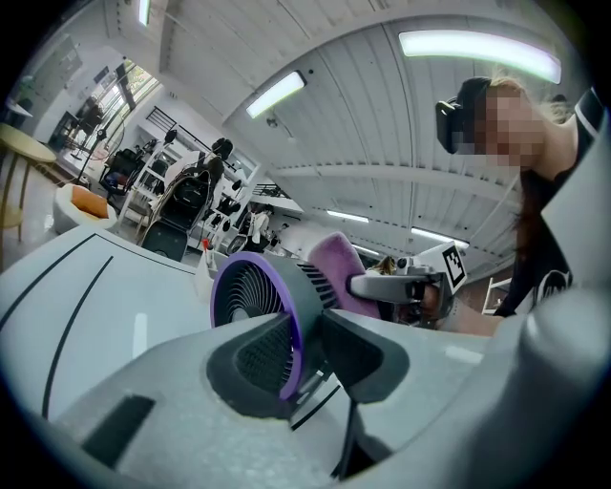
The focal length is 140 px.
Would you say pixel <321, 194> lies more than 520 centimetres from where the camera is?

no

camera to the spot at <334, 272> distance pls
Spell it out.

sixteen centimetres

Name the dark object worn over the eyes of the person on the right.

A VR headset

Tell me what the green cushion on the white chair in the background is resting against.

The cushion is orange, not green; it rests against the chair's back.

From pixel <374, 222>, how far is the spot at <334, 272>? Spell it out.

four hundred twenty-eight centimetres

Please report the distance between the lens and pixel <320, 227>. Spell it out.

five hundred thirty-five centimetres

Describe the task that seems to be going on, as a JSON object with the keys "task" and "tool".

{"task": "wiping or dusting a small fan", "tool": "soft purple-pink pad"}

